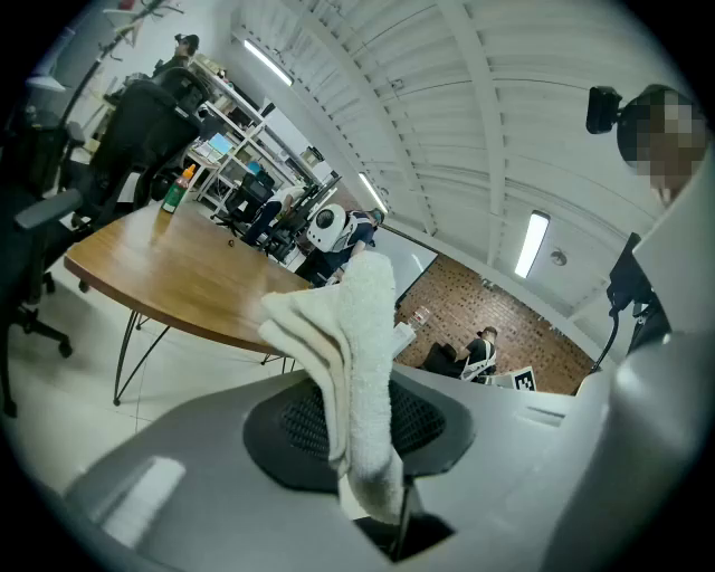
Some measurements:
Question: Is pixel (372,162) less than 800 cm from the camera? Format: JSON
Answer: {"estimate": true}

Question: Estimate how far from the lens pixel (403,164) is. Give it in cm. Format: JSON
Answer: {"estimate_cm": 244.4}

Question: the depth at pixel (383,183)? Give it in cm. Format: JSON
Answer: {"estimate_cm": 378.9}

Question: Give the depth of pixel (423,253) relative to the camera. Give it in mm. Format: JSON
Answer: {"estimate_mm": 1813}

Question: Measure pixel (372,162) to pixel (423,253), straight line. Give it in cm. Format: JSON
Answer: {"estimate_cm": 280.6}

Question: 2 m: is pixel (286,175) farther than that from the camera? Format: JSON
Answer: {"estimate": true}

